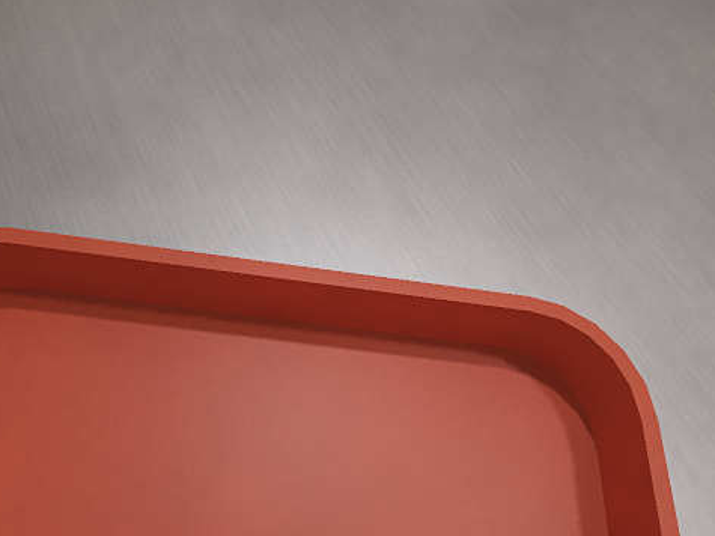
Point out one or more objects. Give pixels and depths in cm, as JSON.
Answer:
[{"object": "tray", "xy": [247, 441], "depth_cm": 13.0}]

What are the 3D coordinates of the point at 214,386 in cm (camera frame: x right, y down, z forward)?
(-3.0, 2.5, 13.4)

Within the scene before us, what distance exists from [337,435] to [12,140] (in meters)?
0.112

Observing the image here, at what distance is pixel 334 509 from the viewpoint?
0.126 metres

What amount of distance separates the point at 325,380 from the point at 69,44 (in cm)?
12.5

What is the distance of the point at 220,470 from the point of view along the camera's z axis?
126 millimetres

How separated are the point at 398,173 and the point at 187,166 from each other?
0.185 ft

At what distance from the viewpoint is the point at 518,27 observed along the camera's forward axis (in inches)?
8.50

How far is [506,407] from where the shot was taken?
142 millimetres

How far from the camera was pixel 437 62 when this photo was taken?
201mm

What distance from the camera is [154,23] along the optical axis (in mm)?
191

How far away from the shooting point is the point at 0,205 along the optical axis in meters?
0.152

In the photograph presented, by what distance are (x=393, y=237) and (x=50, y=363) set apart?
0.278 ft

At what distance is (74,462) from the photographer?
0.123m

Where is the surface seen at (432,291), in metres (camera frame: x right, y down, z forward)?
(0.016, 0.005, 0.132)
